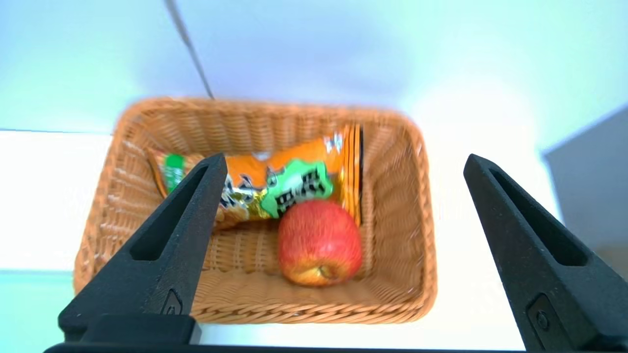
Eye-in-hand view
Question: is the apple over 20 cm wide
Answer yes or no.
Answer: No.

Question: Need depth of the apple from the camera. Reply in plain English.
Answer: The apple has a depth from the camera of 27.5 cm.

